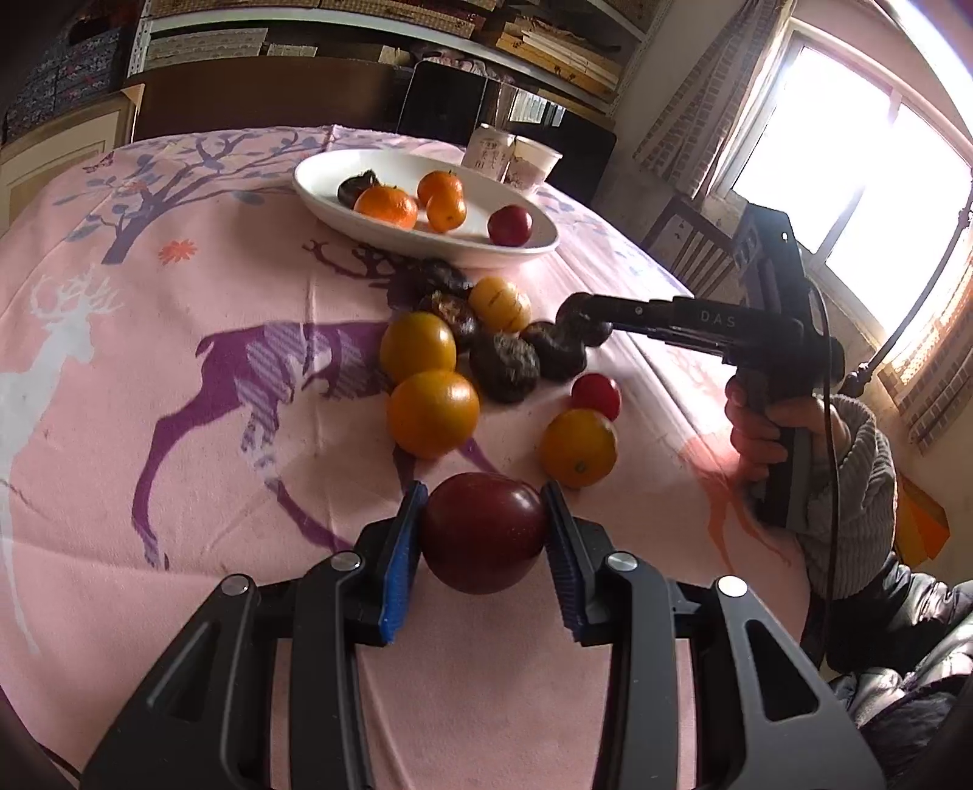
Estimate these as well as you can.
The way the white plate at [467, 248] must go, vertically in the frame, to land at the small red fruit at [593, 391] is down.
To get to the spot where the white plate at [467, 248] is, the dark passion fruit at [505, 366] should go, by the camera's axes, 2.1 cm left, 8.4 cm up and 4.5 cm forward.
